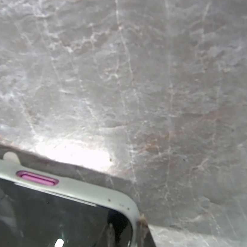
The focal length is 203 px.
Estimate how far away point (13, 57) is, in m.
0.089
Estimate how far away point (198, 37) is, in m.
0.074
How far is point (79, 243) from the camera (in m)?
0.103
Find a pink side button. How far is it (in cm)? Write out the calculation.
Position in the image: (36, 178)
Endpoints: (16, 172), (57, 184)
Size in pixels = √((57 − 16)² + (184 − 172)²) = 43 px
Real size ≈ 2.1 cm
Depth = focal length × real size ÷ size in pixels = 203 × 2.1 ÷ 43 = 9.9 cm
